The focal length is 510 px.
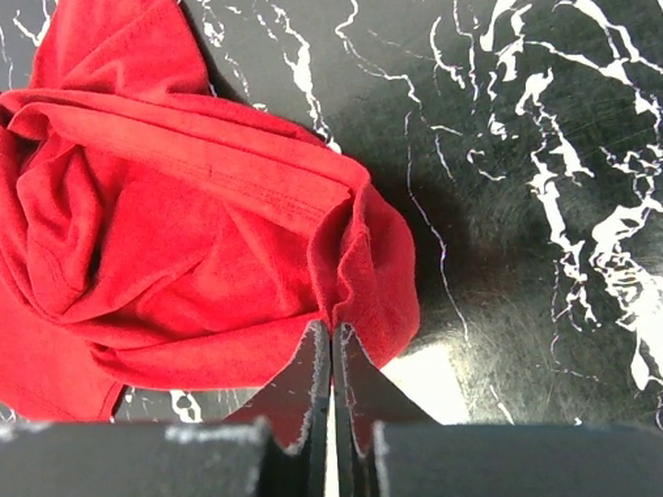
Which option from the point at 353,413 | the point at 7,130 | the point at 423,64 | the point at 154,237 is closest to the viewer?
the point at 353,413

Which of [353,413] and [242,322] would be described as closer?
[353,413]

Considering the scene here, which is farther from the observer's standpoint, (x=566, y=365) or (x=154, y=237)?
(x=154, y=237)

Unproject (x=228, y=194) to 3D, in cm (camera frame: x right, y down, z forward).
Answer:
(-6.2, -3.2, 30.9)

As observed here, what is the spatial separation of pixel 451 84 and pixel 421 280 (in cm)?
10.6

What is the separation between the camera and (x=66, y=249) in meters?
0.363

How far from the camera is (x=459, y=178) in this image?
0.890 ft

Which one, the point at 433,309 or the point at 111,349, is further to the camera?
the point at 111,349

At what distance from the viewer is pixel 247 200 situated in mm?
302

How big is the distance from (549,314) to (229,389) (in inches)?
7.93

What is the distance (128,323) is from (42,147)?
146 mm

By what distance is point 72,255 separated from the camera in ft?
1.185

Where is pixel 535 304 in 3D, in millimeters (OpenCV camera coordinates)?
(103, 28, 255)

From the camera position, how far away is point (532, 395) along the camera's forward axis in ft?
0.844

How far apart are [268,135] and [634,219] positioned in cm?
19.4

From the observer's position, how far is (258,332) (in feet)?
1.047

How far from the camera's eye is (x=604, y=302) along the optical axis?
23.9 centimetres

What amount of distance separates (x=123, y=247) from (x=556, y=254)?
285mm

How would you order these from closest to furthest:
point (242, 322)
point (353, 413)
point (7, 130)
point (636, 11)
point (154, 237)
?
point (353, 413) → point (636, 11) → point (242, 322) → point (154, 237) → point (7, 130)

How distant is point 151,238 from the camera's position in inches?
14.27

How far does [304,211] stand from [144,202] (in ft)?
0.480

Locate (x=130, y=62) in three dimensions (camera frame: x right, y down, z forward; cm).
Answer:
(-13.5, -12.5, 34.9)

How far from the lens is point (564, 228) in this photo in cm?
24.7
